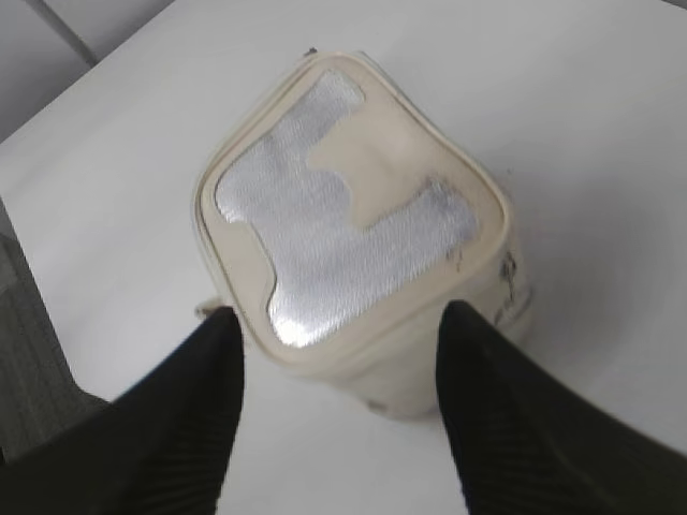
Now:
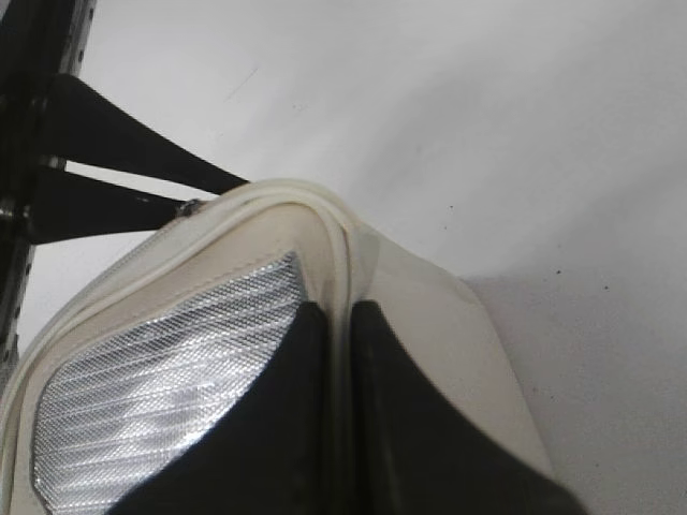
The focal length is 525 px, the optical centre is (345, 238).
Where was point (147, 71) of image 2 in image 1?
[122, 127]
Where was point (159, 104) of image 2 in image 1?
[136, 144]
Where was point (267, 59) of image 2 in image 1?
[219, 110]
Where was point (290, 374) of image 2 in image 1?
on the gripper
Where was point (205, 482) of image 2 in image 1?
on the gripper
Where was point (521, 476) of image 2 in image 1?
on the gripper
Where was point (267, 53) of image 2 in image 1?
[219, 106]
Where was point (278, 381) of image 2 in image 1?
on the gripper
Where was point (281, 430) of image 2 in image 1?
on the gripper
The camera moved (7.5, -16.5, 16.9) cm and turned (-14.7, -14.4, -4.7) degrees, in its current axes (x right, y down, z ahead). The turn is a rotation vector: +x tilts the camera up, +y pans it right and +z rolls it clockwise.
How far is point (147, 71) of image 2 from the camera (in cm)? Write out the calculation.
Match in image 1: (122, 127)
Lens distortion: small
With the camera's turn undone = (122, 127) rotated by (14.7, 14.4, 4.7) degrees = (268, -25)
Parallax in x = 268 - 147 = 121 px
Pixels from centre = 268 - 345 = -77 px
Depth = (focal length * move right - pixels from centre * move ahead) / parallax = (525 * 7.5 - (-77) * 16.9) / 121 = (3937.5 - (-1301.3)) / 121 = 5238.8 / 121 = 43.3 cm
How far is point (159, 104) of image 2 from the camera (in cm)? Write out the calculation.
Match in image 1: (136, 144)
Lens distortion: small
With the camera's turn undone = (136, 144) rotated by (14.7, 14.4, 4.7) degrees = (281, -6)
Parallax in x = 281 - 159 = 122 px
Pixels from centre = 281 - 345 = -64 px
Depth = (focal length * move right - pixels from centre * move ahead) / parallax = (525 * 7.5 - (-64) * 16.9) / 122 = (3937.5 - (-1081.6)) / 122 = 5019.1 / 122 = 41.1 cm
